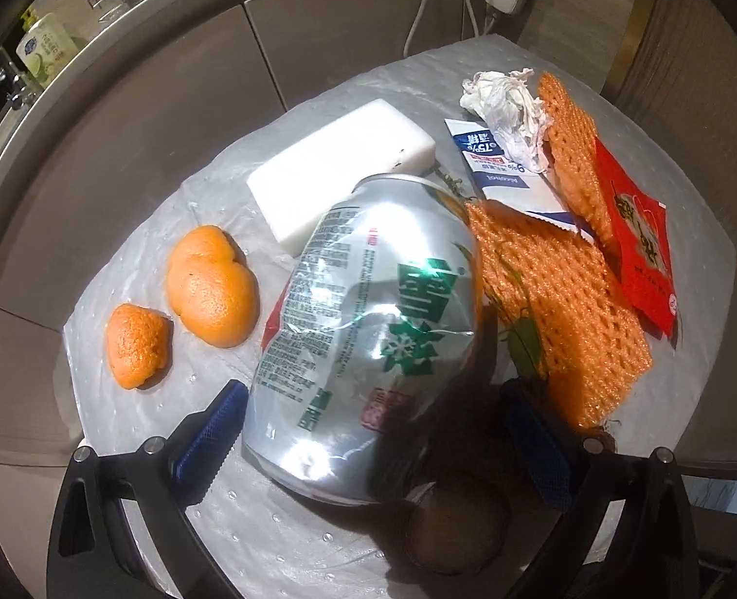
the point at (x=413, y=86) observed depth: 20 centimetres
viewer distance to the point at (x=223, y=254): 15 centimetres
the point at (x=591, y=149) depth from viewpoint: 13 centimetres
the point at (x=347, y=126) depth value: 15 centimetres
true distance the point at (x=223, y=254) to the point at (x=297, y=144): 8 centimetres
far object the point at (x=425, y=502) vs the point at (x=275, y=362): the point at (x=425, y=502)
